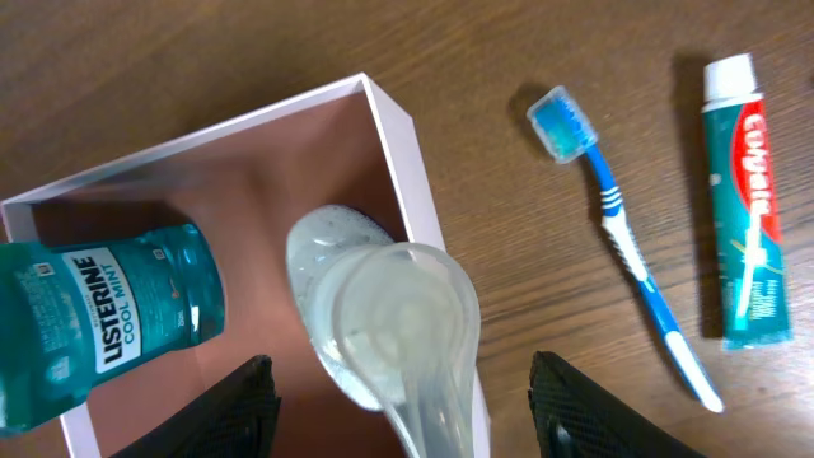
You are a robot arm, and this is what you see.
<question>Ignoring the half of the frame that the teal bottle at (111,303) is missing from, which half remains to look at, left or right?</question>
<answer>Left.</answer>
<question>Which way should the camera turn, left or right, for the teal bottle at (111,303) to still be visible after whatever is at the centre of the current view has left the frame?</question>
<answer>Left.</answer>
